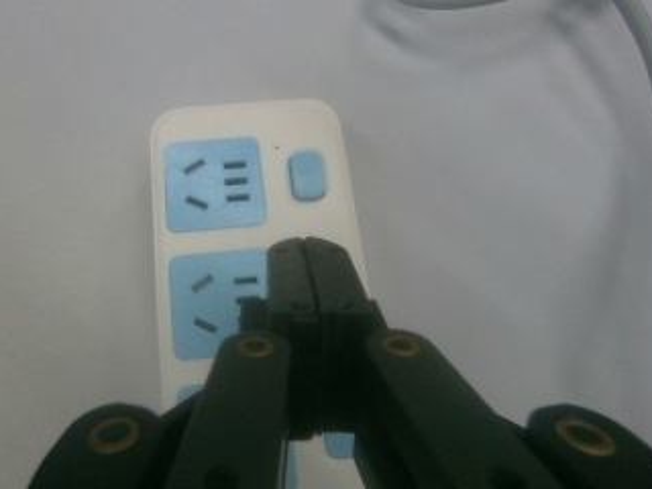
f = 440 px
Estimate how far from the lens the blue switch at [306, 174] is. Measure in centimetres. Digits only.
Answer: 15.9
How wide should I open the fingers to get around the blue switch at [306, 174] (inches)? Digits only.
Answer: 0.5
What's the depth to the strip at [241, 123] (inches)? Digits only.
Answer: 6.5
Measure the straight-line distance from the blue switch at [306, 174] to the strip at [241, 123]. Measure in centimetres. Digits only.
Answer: 3.1
